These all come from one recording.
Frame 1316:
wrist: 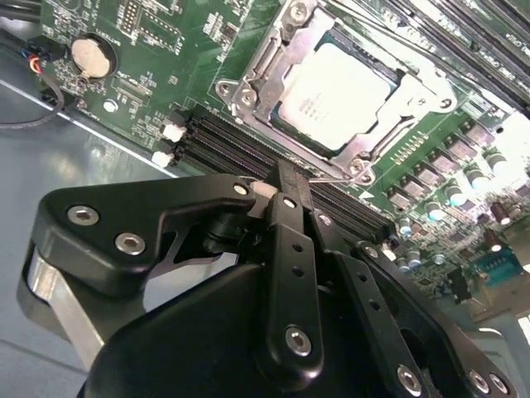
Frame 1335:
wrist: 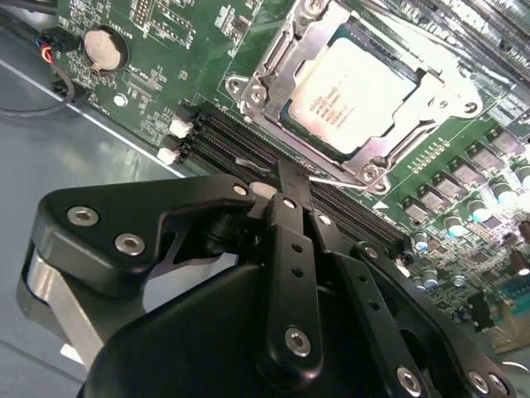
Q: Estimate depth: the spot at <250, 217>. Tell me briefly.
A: I'd say 4.5 inches.
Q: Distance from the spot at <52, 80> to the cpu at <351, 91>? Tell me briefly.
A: Just about 6.6 inches.
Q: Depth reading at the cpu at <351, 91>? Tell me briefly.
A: Estimated at 5.8 inches.
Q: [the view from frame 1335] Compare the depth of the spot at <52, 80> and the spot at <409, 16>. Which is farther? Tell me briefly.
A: The spot at <52, 80>, I'd say.
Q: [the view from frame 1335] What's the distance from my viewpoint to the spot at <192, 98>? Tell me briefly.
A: I'd say 7.0 inches.
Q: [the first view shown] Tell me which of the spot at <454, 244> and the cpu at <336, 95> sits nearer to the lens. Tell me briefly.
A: Going with the cpu at <336, 95>.
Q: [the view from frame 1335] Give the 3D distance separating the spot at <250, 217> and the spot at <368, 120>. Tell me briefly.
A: Approximately 3.1 inches.
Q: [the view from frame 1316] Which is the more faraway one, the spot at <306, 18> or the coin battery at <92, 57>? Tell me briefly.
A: I think the coin battery at <92, 57>.
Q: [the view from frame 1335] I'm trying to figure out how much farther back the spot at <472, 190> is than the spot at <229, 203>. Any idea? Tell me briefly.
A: Looks like 2.4 inches.
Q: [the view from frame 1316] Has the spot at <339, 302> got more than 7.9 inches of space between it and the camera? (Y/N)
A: N
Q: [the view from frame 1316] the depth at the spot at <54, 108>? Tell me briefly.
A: 6.9 inches or so.
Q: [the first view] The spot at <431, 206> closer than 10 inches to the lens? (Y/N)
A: Y
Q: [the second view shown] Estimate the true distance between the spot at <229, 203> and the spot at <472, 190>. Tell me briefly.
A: Roughly 5.3 inches.
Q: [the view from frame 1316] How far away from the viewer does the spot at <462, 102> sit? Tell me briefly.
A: 6.2 inches.
